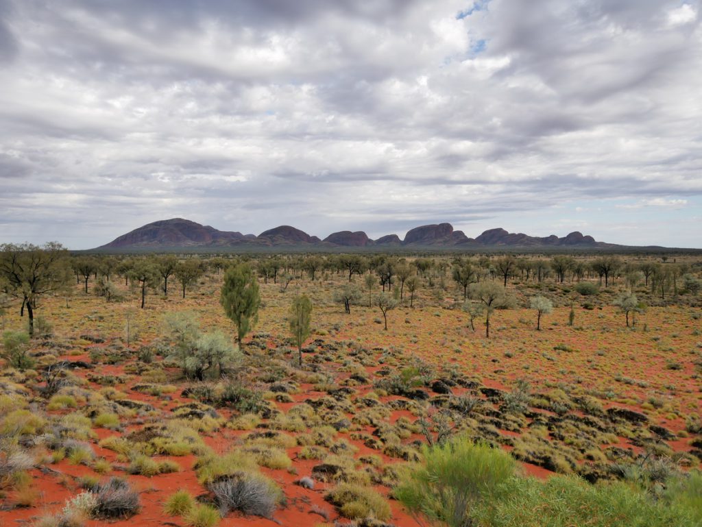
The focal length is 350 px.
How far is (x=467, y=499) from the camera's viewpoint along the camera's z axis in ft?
21.5

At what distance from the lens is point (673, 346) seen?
3447cm

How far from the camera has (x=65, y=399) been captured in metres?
13.5

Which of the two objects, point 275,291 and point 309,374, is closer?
point 309,374

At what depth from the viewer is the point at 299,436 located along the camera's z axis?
13141mm

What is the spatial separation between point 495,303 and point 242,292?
101ft

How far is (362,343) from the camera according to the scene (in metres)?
34.0

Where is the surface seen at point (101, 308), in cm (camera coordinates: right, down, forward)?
(-3285, 586, 4666)

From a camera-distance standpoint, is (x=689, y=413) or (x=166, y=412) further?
(x=689, y=413)

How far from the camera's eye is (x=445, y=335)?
38.8m

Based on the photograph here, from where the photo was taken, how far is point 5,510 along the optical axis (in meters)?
6.21

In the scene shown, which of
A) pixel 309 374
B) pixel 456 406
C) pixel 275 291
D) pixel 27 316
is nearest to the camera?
pixel 456 406

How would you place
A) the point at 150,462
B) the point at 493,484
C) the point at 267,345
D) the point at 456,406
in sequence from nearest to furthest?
1. the point at 493,484
2. the point at 150,462
3. the point at 456,406
4. the point at 267,345

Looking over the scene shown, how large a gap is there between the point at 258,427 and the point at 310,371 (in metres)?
10.1

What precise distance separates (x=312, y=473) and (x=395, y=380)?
12.7m

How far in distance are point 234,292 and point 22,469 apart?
18.6m

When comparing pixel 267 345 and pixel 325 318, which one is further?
pixel 325 318

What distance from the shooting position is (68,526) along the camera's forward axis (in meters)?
5.76

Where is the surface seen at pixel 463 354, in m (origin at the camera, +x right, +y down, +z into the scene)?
(10.07, 8.19, 31.89)

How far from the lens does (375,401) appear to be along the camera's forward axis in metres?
19.0

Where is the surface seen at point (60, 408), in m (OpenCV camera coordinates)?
(-10.66, 5.34, 13.03)

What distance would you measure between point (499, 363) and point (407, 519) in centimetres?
2342

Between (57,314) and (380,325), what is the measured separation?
3786 centimetres
